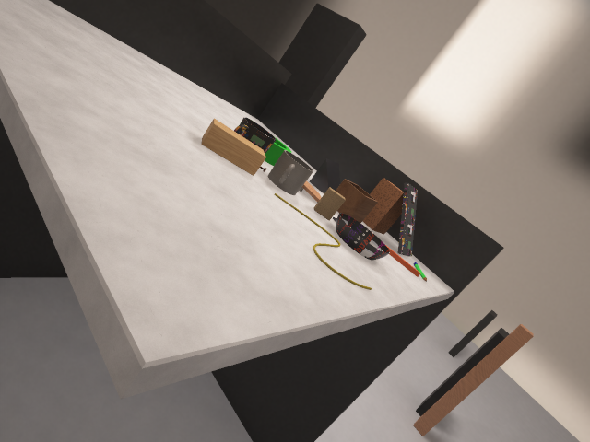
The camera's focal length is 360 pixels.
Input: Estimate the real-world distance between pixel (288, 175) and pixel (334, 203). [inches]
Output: About 4.7 inches.
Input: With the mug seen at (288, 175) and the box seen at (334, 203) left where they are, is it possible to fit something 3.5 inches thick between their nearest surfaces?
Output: No.
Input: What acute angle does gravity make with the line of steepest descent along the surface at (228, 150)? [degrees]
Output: About 0 deg.
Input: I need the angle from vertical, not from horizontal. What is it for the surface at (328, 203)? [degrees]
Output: About 0 deg.
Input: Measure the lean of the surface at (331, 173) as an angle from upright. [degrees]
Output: About 42 deg.
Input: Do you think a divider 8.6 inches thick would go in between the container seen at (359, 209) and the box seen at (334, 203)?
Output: No.
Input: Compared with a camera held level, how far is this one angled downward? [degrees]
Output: About 15 deg.
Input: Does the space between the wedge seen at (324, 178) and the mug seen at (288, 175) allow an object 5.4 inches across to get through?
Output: Yes.
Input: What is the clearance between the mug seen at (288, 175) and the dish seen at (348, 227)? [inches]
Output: About 3.8 inches.
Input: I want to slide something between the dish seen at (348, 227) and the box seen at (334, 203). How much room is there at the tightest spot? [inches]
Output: About 0.4 inches.
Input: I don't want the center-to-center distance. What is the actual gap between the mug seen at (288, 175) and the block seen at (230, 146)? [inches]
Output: About 1.6 inches.
